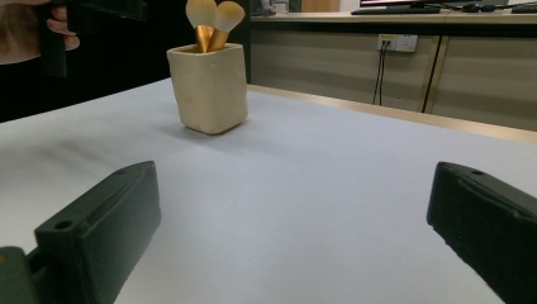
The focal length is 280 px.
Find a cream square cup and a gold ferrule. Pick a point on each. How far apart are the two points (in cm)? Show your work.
Cream square cup: at (208, 72), depth ≈ 33.3 cm
Gold ferrule: at (218, 38), depth ≈ 38.2 cm
Difference across the image ≈ 6.2 cm
Depth difference = 38.2 − 33.3 = 4.9 cm
Total distance = √(difference across the image² + depth difference²) = √(6.2² + 4.9²) = 7.9 cm
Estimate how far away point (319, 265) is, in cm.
18.8
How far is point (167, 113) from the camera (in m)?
0.462
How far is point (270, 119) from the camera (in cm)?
41.9
